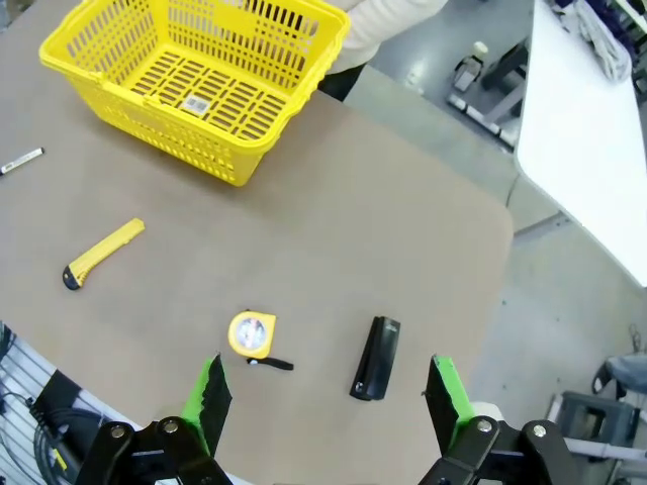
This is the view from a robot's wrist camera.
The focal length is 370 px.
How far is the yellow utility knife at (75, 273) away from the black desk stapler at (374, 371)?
42.8 cm

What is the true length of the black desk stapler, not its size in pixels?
11.5 cm

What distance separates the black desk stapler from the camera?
46.2 cm

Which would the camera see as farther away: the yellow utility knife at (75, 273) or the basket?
the basket

